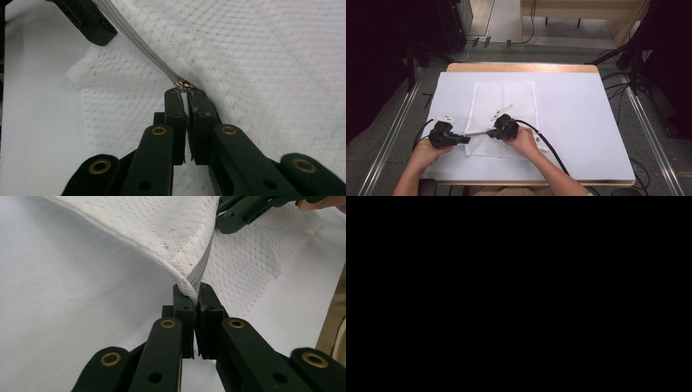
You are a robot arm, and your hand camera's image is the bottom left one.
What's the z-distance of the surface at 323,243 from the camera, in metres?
about 0.237 m
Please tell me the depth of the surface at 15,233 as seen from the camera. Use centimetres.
about 10.9 cm
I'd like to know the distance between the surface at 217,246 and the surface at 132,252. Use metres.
about 0.078 m
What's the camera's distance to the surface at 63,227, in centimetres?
about 12.0 cm
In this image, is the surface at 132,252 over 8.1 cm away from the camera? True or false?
true
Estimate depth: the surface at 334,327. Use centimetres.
about 19.5 cm
